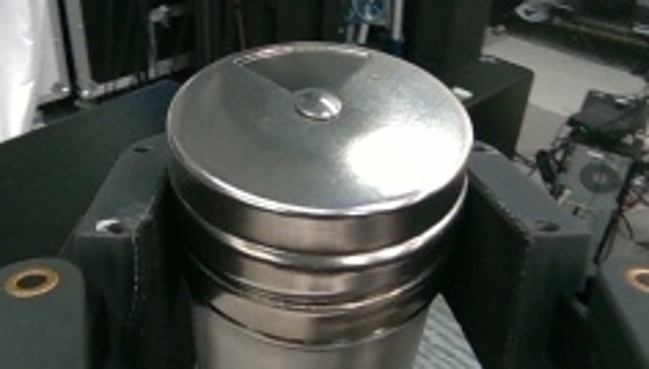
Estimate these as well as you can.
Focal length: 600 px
Tell me how far into the scene the spot at (163,117) sits, measured from the camera. Measure in millimeters. Format: JSON
=> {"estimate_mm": 322}
What's the spatial distance between the spot at (119,125) and the spot at (644,323)? Measure in millimeters. Format: JSON
=> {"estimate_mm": 289}
Between the spot at (606,194) and the spot at (554,312), how far is it? Measure in millimeters. Format: JSON
=> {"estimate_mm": 1563}
